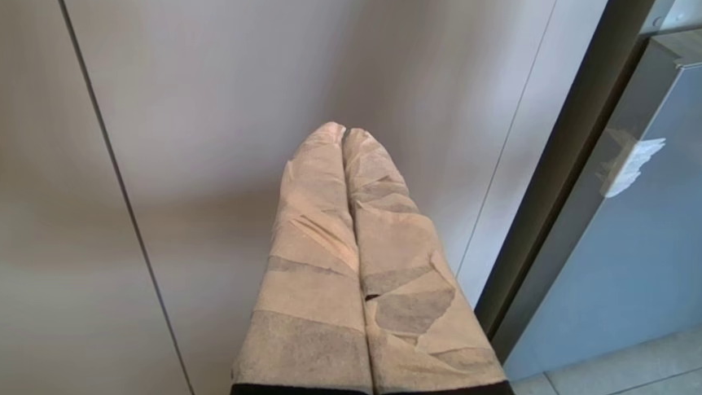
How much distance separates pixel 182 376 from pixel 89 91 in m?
0.574

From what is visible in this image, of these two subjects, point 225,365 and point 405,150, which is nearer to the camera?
point 405,150

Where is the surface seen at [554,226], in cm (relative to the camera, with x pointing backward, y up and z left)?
(-80.2, -3.9, -28.5)

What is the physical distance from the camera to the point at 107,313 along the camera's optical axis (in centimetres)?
65.6

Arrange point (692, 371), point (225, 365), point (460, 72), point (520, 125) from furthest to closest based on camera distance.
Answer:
point (692, 371) → point (225, 365) → point (520, 125) → point (460, 72)

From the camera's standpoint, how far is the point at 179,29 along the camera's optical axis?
1.372ft

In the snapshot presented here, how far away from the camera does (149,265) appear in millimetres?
617

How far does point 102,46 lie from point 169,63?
0.184 ft

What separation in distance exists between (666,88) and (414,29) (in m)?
0.276

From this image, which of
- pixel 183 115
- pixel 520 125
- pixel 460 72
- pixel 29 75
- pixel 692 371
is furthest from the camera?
pixel 692 371

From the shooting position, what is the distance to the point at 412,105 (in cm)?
58.1

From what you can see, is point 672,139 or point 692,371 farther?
point 692,371

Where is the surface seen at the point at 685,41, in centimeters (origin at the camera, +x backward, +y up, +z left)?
(-59.4, 16.5, -34.7)

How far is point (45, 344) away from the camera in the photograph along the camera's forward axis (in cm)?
66.0

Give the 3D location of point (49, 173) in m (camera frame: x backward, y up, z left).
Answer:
(-0.471, 0.022, 0.284)

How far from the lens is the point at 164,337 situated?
746 mm

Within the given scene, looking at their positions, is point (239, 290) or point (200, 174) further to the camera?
point (239, 290)

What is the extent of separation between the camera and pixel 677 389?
1186mm

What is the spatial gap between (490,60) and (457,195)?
0.701 feet

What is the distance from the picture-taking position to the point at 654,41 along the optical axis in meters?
0.590

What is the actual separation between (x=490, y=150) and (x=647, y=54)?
0.191 m

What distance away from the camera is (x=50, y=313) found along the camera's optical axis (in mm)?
617

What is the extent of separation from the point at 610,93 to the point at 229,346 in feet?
2.080
